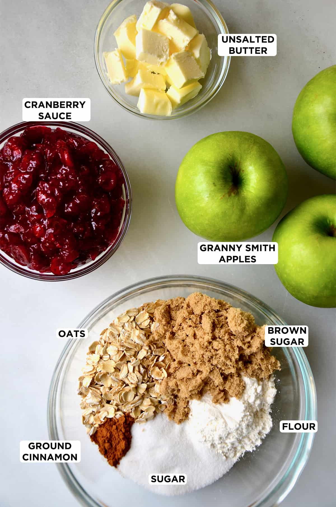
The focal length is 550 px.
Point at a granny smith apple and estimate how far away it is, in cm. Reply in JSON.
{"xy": [230, 186], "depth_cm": 37.6}
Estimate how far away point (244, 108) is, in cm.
44.1
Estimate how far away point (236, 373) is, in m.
0.390
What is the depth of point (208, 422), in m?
0.385
